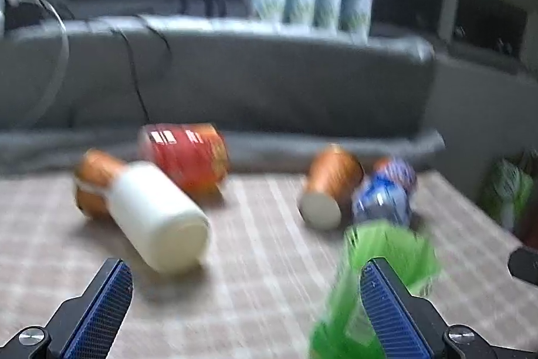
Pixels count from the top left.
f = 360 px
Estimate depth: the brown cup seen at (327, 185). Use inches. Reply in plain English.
In camera coordinates, the brown cup seen at (327, 185) has a depth of 15.6 inches.
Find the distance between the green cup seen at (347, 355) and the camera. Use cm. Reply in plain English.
Looking through the camera, the green cup seen at (347, 355) is about 20.2 centimeters away.
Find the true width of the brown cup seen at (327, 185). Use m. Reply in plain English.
A grasp on the brown cup seen at (327, 185) requires a jaw opening of about 0.058 meters.
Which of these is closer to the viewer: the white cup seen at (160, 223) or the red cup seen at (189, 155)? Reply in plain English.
Of the white cup seen at (160, 223) and the red cup seen at (189, 155), the one in front from the camera's view is the white cup.
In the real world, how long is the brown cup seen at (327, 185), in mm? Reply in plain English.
Tip to tip, the brown cup seen at (327, 185) measures about 105 millimeters.
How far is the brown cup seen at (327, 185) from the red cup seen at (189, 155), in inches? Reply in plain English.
Between the brown cup seen at (327, 185) and the red cup seen at (189, 155), the distance is 6.2 inches.
